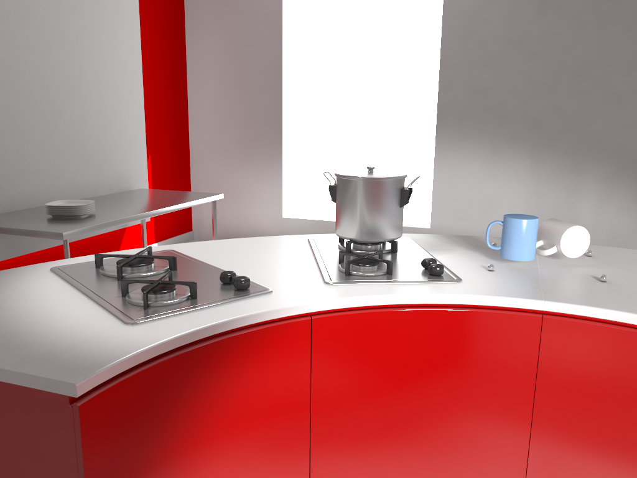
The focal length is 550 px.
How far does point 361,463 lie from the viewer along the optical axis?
3.81 feet

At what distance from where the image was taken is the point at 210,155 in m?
5.41

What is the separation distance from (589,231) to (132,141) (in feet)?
12.0

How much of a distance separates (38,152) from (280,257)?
8.60 ft

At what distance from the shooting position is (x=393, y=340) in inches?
43.9

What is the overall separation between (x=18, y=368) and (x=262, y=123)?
15.0 feet

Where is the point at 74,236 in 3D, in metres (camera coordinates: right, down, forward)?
(-1.18, -0.01, 2.66)

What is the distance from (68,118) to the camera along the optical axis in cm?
356

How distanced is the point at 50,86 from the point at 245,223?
93.0 inches

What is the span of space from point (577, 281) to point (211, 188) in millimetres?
4611

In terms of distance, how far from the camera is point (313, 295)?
108 centimetres

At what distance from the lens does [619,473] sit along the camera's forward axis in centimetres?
106

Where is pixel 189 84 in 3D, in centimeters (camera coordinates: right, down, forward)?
(-125, -149, 534)

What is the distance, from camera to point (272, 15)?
4.93m

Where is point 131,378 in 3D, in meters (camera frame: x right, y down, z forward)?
(-0.27, 0.20, 0.81)

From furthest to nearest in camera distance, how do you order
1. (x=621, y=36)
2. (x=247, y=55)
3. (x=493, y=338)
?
(x=247, y=55) → (x=621, y=36) → (x=493, y=338)

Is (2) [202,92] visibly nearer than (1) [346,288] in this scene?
No

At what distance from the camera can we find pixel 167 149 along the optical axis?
5.13m

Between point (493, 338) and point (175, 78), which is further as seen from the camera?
point (175, 78)

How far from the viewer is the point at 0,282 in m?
1.14

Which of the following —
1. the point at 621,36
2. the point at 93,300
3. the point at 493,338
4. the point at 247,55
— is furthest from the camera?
the point at 247,55

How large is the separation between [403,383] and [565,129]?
383cm

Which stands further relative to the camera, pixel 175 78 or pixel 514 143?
pixel 175 78
